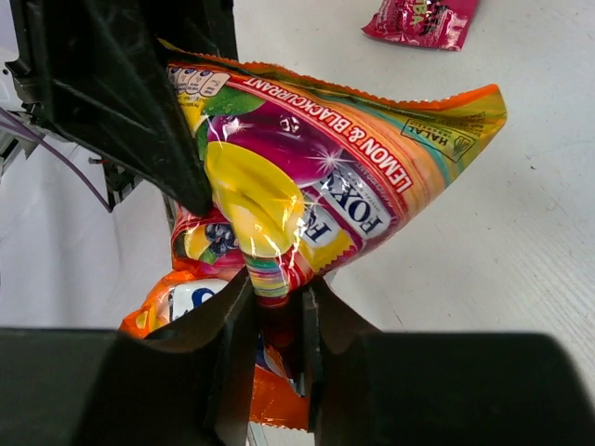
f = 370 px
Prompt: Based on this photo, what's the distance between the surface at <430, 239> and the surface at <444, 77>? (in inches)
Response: About 5.6in.

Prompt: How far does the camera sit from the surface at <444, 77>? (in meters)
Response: About 0.308m.

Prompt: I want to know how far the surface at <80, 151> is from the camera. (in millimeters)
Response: About 687mm.

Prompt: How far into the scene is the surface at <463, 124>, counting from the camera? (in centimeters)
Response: About 12.5cm.

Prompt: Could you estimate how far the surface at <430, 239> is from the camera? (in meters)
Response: About 0.280m.

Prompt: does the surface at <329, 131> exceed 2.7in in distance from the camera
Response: Yes.

